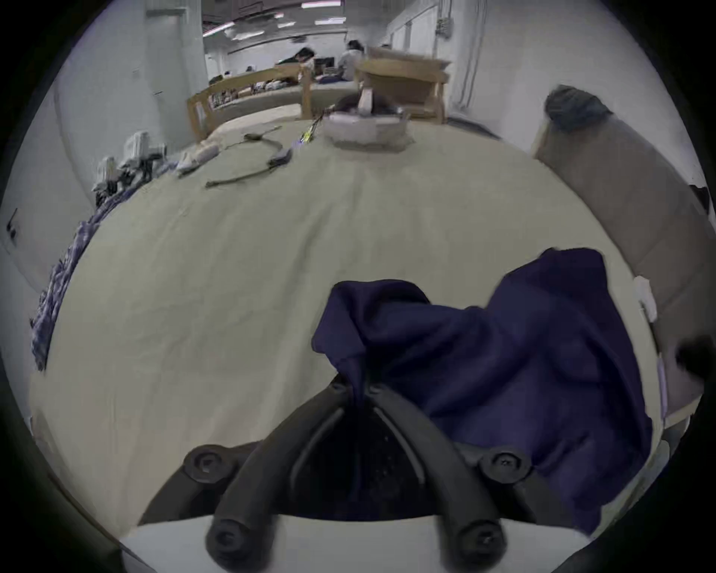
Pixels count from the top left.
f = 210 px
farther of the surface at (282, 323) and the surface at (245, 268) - the surface at (245, 268)
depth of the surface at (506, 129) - 188.6 cm
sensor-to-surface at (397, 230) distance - 24.0 cm
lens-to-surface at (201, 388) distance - 13.4 cm
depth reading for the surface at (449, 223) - 25.4 cm
